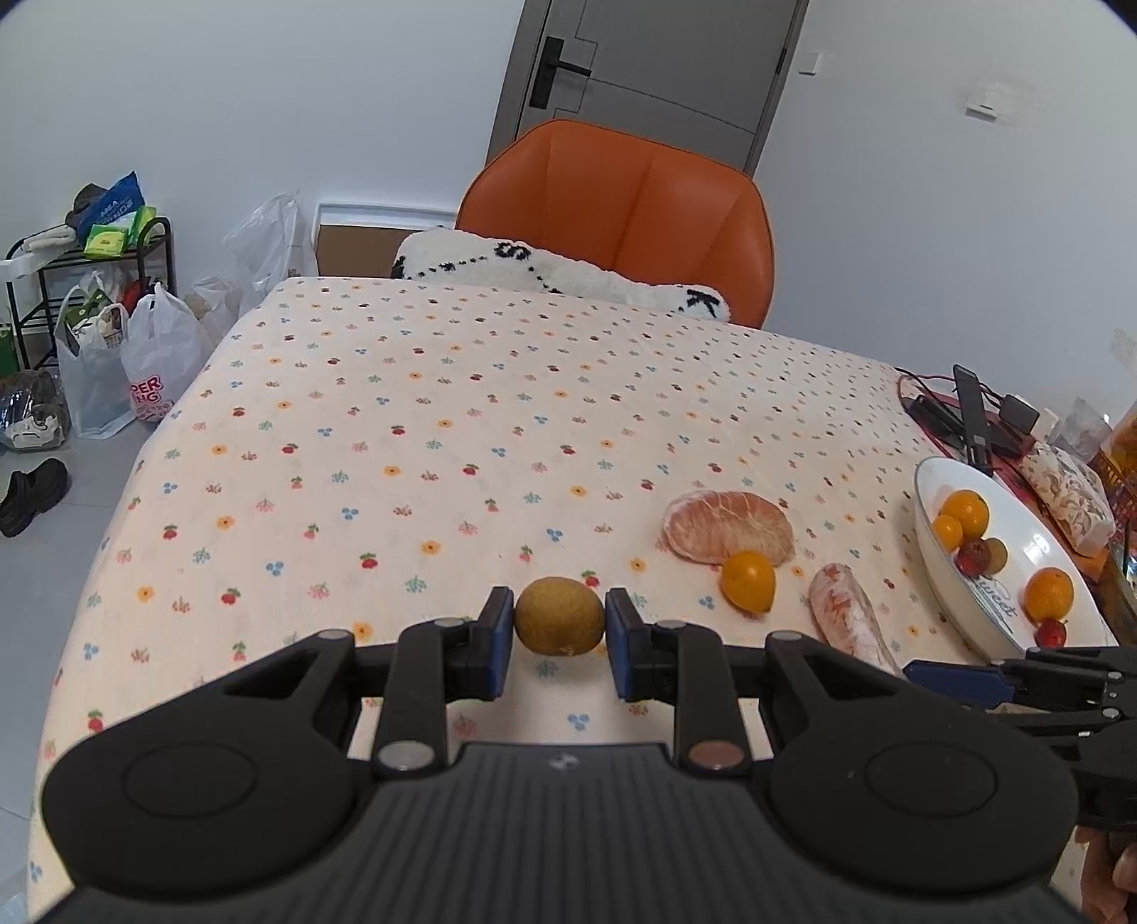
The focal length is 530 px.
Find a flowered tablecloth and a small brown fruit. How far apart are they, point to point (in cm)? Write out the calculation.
Flowered tablecloth: pixel (426, 397), depth ≈ 28.8 cm
Small brown fruit: pixel (558, 615), depth ≈ 14.5 cm
Gap in the image plane ≈ 11.2 cm
Depth gap = 28.8 − 14.5 = 14.3 cm
Distance = √(gap in the image plane² + depth gap²) = √(11.2² + 14.3²) = 18.2 cm
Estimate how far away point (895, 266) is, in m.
1.039
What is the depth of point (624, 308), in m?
0.471
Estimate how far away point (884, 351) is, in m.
1.098
